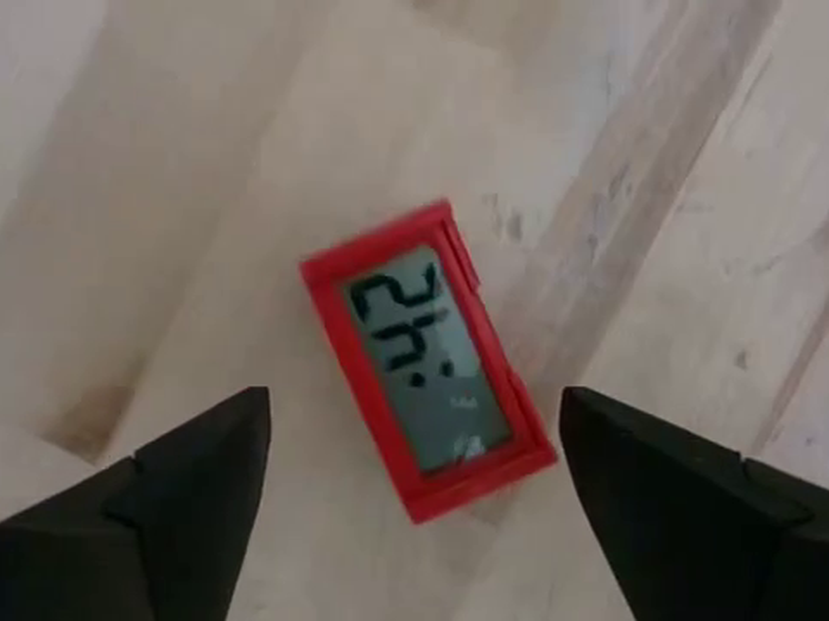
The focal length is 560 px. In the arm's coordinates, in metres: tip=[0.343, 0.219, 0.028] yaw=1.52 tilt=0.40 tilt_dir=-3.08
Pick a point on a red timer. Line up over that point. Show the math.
Red timer: pixel (436, 385)
Where the gripper would land: (412, 401)
Error right in the image ~ 0.005 m
Error up in the image ~ 0.003 m
Image right, in the arm's axes = (cos(yaw), sin(yaw)) = (cos(1.52), sin(1.52)) = (0.051, 0.999)
Image up, in the arm's axes = (-sin(yaw), cos(yaw)) = (-0.999, 0.051)
Move = error right * image right + error up * image up = 0.005 * (0.051, 0.999) + 0.003 * (-0.999, 0.051) = (-0.003, 0.005) m
Target = tip + move = (0.343, 0.219) + (-0.003, 0.005) = (0.340, 0.224) m
Distance to move = sqrt((-0.003)**2 + 0.005**2) = 0.006 m
Lined up before the move (within 0.02 m)? 0.006 < 0.02, so yes
